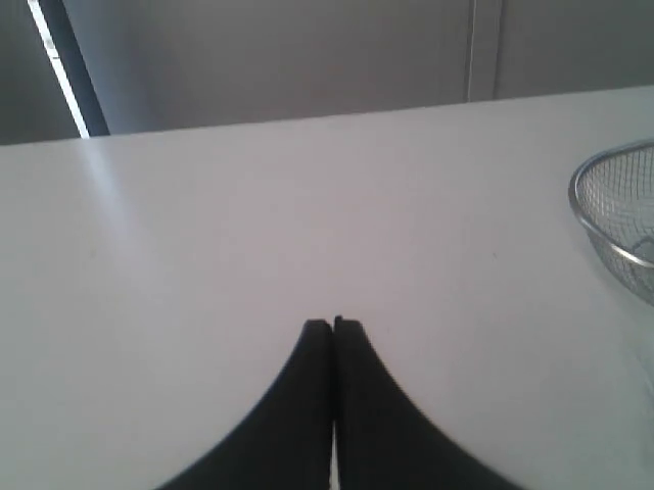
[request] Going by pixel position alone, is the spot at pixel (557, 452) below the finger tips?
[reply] yes
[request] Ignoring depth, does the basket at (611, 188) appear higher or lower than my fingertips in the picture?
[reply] higher
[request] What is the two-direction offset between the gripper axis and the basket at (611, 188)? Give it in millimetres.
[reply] 241 millimetres to the right and 52 millimetres down
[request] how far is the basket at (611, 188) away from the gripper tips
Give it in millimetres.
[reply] 398 millimetres
